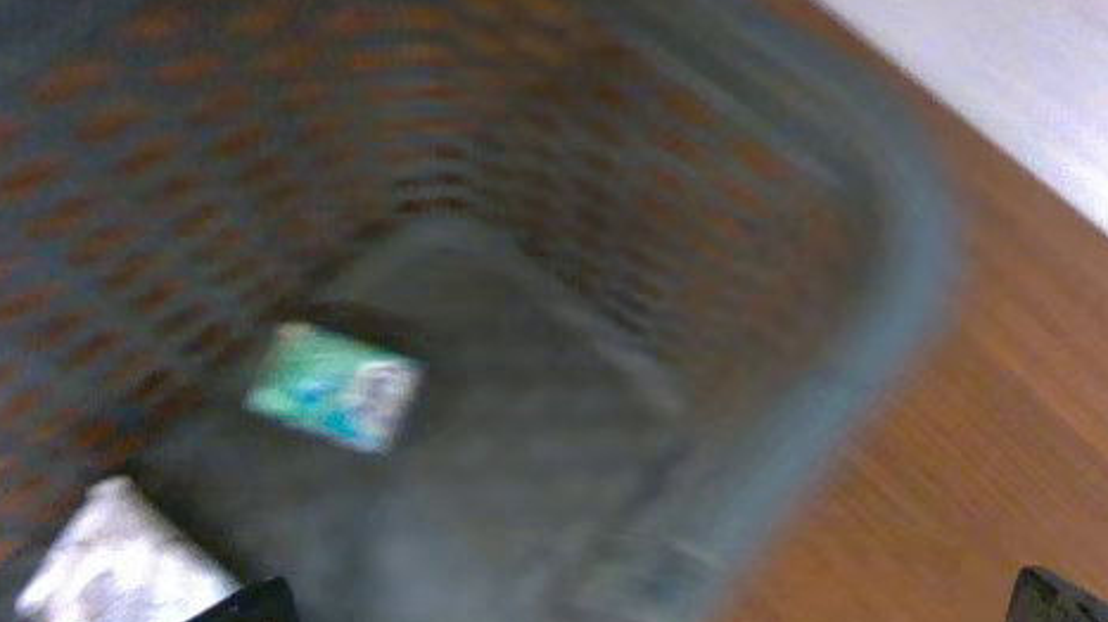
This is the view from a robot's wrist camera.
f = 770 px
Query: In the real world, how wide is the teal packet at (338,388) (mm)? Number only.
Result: 57
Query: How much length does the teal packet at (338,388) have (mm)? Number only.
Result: 86
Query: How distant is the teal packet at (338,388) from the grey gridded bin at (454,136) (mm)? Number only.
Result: 157
